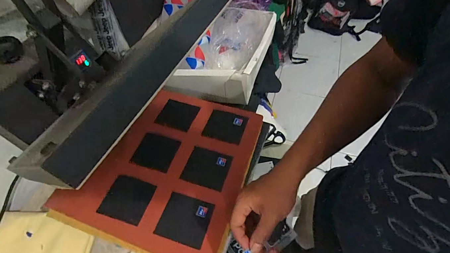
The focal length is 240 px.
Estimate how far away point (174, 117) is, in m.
0.654
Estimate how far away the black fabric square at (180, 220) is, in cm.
49.8
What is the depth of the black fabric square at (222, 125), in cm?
63.5
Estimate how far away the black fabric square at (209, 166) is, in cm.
56.5
